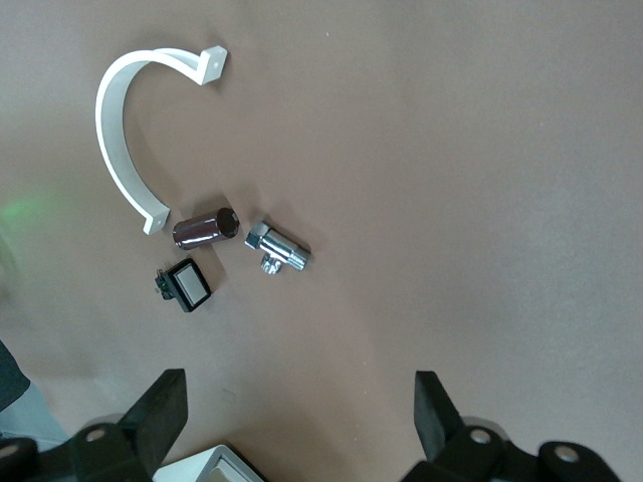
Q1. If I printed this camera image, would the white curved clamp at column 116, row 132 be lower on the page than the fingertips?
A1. no

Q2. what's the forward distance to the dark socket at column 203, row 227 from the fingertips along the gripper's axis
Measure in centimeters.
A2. 20.1 centimeters

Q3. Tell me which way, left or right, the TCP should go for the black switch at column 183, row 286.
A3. left

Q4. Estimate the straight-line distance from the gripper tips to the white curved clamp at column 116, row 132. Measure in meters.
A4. 0.326 meters

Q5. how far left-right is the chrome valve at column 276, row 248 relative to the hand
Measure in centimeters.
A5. 3.3 centimeters to the left

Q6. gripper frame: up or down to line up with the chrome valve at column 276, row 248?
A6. up

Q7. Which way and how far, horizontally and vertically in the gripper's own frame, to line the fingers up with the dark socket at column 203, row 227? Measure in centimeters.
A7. 10.2 centimeters to the left and 6.1 centimeters up

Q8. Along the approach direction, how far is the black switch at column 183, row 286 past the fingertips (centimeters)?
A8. 24.4 centimeters

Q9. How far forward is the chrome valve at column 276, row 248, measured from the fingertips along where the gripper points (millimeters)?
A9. 189 millimeters

